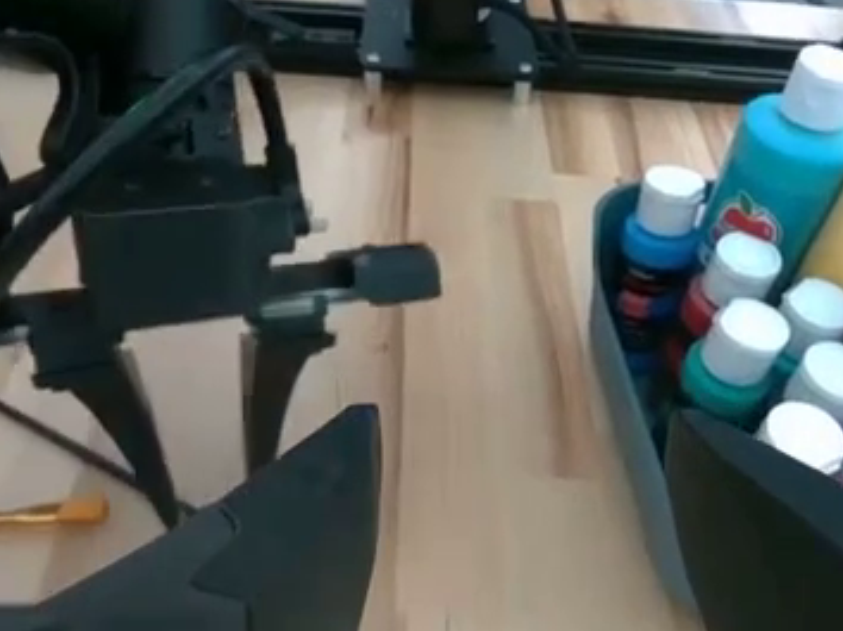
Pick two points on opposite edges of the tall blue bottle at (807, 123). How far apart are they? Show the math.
Real size ≈ 7.4 cm
Edges: (764, 236), (836, 50)
Size in the image = √((836 − 764)² + (236 − 50)²) = 199 px
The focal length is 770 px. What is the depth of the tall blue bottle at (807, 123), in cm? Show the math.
Depth = focal length × real size / size in the image = 770 × 7.4 / 199 = 28.6 cm
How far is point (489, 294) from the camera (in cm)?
42.6
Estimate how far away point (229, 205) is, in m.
0.209
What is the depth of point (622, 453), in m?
0.360
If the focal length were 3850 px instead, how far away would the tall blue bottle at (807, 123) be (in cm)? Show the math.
Depth = focal length × real size / size in the image = 3850 × 7.4 / 199 = 143.2 cm
